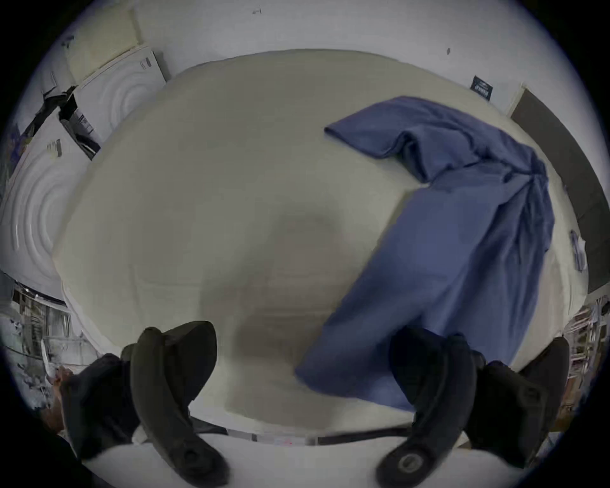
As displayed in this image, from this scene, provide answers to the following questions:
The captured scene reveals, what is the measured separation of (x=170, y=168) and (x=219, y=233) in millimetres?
133

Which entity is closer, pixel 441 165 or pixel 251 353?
pixel 251 353

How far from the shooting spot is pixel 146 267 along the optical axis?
12.4 centimetres

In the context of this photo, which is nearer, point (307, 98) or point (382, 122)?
point (382, 122)

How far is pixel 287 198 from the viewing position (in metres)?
0.142

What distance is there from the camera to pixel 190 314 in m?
0.112

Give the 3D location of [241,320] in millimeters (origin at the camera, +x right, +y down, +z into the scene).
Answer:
(-44, 52, 112)

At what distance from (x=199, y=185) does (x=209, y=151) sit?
0.180ft

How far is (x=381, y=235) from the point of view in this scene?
0.130 metres

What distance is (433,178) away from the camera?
151 millimetres

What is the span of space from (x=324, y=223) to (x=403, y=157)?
124 mm

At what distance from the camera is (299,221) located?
0.135 meters

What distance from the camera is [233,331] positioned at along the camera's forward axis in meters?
0.110

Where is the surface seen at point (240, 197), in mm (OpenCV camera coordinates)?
(-55, -41, 145)

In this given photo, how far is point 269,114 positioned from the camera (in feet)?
0.648

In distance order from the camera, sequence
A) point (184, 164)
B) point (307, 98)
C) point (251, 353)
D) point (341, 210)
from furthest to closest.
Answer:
1. point (307, 98)
2. point (184, 164)
3. point (341, 210)
4. point (251, 353)

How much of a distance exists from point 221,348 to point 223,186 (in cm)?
13.6

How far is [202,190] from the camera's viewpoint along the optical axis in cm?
15.2

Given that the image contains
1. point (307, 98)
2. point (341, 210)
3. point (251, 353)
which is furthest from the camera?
point (307, 98)

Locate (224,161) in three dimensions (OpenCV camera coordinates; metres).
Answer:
(-0.084, -0.087, 0.164)

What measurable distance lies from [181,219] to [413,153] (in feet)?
0.806

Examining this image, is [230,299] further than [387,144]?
No

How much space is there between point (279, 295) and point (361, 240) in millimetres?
71
